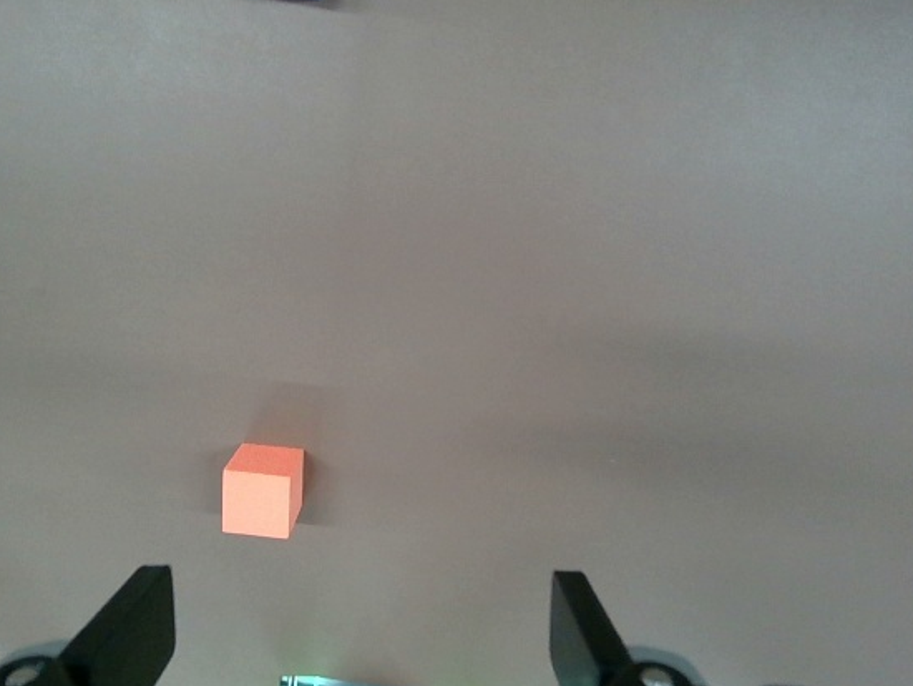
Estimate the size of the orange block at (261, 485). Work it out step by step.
True size ≈ 8.3 cm
Opposite edges: (257, 535), (266, 444)
Apparent size = √((266 - 257)² + (535 - 444)²) = 91 px
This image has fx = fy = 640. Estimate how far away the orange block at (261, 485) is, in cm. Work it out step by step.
Depth = focal length · true size / apparent size = 640 · 8.3 / 91 = 58.4 cm
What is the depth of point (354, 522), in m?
0.638
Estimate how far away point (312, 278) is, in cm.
56.9
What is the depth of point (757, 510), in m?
0.618
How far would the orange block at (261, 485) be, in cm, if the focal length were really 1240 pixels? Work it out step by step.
Depth = focal length · true size / apparent size = 1240 · 8.3 / 91 = 113.1 cm
